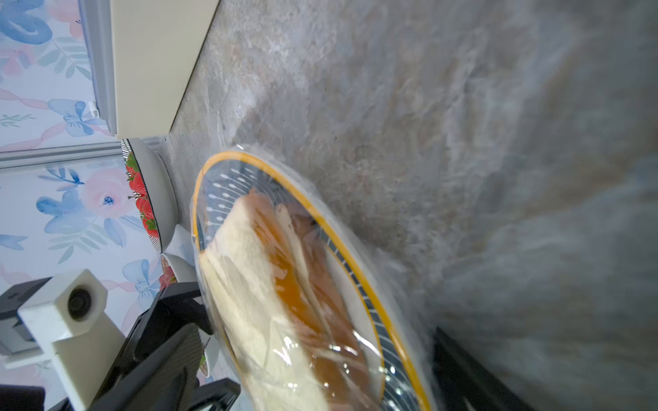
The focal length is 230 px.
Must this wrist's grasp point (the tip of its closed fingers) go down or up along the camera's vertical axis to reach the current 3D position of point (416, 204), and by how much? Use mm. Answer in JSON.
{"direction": "up", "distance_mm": 51}

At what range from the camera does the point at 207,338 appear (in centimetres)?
30.0

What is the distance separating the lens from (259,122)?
15.1 cm

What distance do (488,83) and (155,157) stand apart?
427 mm

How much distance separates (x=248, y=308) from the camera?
0.119 m

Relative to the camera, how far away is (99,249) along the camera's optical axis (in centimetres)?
62.2

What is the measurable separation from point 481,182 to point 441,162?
13 millimetres

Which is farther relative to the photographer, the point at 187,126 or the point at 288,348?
the point at 187,126

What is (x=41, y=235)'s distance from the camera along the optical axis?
0.571 m

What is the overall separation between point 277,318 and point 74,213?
80.8 centimetres

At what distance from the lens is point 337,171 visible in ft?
0.370

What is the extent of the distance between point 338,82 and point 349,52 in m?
0.011

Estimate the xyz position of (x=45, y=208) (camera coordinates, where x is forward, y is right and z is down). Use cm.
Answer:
(58.7, -69.0, 0.6)

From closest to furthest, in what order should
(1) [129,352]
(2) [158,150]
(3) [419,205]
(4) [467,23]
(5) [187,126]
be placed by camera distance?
(4) [467,23] → (3) [419,205] → (1) [129,352] → (5) [187,126] → (2) [158,150]

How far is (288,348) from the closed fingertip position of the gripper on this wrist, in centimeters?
1.7

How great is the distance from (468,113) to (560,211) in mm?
35

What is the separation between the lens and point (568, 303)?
0.065m

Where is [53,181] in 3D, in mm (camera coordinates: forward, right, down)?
(608, -692, -60)

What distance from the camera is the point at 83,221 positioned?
61.9 centimetres

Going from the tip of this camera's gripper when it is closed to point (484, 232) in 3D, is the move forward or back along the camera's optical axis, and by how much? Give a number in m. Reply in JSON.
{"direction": "back", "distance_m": 0.020}

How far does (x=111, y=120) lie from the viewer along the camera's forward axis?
23.5 cm

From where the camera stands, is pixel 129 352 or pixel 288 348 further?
pixel 129 352

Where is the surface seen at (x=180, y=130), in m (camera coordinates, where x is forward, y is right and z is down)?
(0.272, -0.159, -0.082)

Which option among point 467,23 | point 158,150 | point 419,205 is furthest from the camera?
point 158,150

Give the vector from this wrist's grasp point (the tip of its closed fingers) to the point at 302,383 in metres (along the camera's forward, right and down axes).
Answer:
(0.007, -0.006, 0.023)

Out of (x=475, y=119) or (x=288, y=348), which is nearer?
(x=475, y=119)

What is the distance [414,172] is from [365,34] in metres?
0.053
